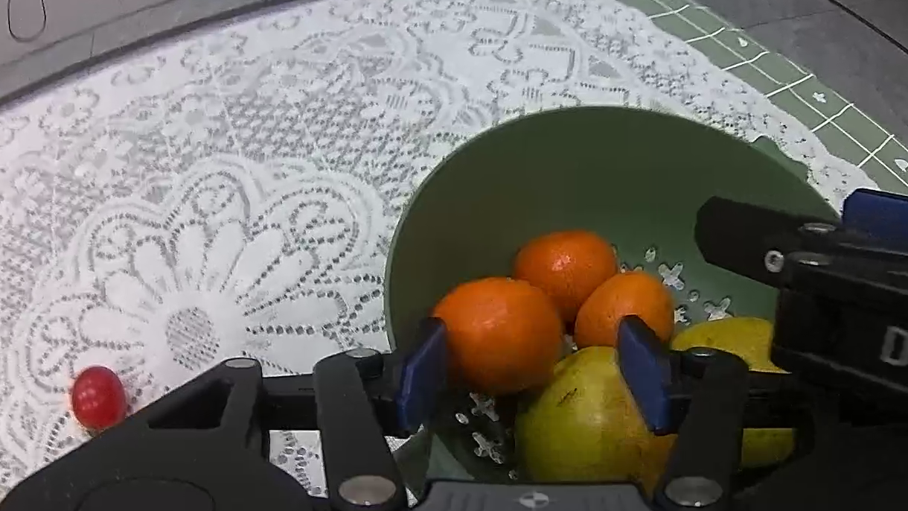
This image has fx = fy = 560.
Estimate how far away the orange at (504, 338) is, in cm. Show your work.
Actual size: about 3.9 cm
Edges: (482, 279), (524, 389)
Apparent size = sqrt((524 - 482)^2 + (389 - 279)^2) = 118 px
Distance = focal length * actual size / apparent size = 560 * 3.9 / 118 = 18.5 cm
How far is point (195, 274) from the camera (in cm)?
25.2
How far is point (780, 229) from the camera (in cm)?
12.6
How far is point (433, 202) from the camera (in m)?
0.208
